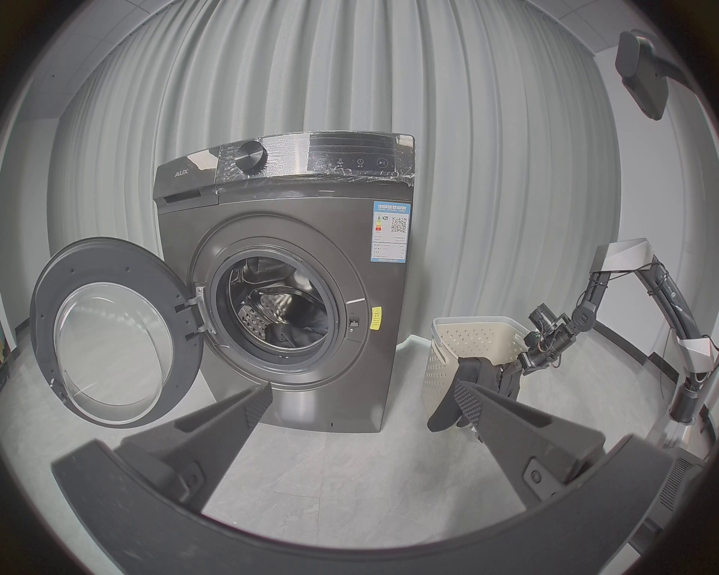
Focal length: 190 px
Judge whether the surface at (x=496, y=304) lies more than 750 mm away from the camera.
yes
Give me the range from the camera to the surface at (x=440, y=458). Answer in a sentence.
The surface at (x=440, y=458) appears at a camera distance of 48.4 cm.
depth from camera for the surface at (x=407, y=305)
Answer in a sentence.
The range from the camera to the surface at (x=407, y=305) is 100.5 cm.
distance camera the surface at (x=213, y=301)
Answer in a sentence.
The estimated depth of the surface at (x=213, y=301) from the camera is 40.8 cm.
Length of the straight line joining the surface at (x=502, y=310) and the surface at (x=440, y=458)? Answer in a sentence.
The direct distance between the surface at (x=502, y=310) and the surface at (x=440, y=458) works out to 95.2 cm.
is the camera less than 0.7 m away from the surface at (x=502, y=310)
no
